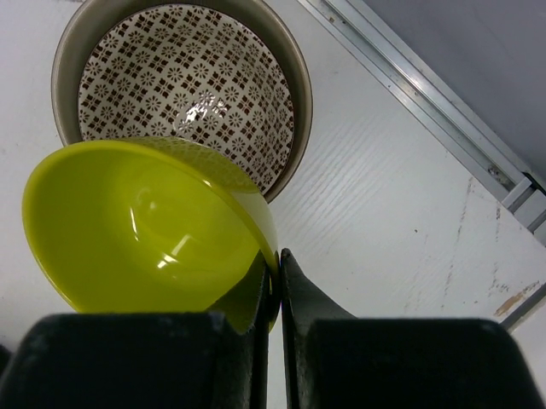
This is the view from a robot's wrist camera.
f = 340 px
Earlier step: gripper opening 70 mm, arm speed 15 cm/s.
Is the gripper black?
Yes, the gripper is black.

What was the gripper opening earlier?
The gripper opening was 70 mm.

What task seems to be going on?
Stacking or unstacking bowls

Not the pixel distance, the real one: how far is the brown-patterned bowl at pixel (188,77) from the yellow-green bowl at pixel (136,230)?
approximately 104mm

What is the depth value of the brown-patterned bowl at pixel (188,77)?
approximately 214mm

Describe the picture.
A black gripper holds a yellow-green bowl by its rim, partly over a brown-and-white patterned bowl on a scuffed white surface beside a metal rail.

